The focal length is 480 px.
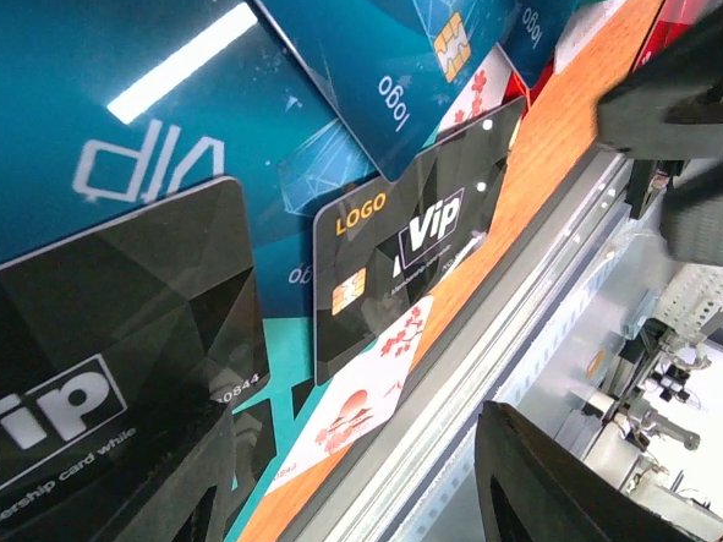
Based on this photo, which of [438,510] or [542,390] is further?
[542,390]

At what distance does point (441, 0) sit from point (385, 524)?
0.737 ft

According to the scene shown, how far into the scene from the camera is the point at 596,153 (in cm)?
23.8

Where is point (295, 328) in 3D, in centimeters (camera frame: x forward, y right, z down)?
(10.5, -1.4, 1.3)

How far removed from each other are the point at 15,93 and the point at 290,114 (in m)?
0.036

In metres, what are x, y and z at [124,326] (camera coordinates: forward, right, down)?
(0.070, -0.035, 0.008)

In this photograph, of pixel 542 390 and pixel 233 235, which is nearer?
pixel 233 235

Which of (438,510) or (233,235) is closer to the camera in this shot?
(233,235)

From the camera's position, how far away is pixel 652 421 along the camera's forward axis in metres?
2.152

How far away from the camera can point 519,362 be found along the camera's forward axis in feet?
0.891

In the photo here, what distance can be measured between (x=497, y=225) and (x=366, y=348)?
2.83 inches

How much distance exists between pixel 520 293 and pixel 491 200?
0.089 m

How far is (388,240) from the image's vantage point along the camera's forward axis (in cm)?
11.4

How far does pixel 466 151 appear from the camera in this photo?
0.404 ft

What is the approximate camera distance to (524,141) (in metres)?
0.157

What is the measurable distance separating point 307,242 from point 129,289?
1.37 inches

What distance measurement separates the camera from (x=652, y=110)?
11.3cm

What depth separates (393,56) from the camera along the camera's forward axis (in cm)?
8.1

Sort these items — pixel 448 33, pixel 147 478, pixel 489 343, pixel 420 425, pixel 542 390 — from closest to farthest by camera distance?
pixel 147 478 < pixel 448 33 < pixel 420 425 < pixel 489 343 < pixel 542 390

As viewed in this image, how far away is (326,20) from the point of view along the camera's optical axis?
0.067m

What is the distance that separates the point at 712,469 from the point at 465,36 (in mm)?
2869

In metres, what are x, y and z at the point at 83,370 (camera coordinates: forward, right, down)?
(0.068, -0.040, 0.014)

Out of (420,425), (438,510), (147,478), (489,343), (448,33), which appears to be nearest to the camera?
(147,478)
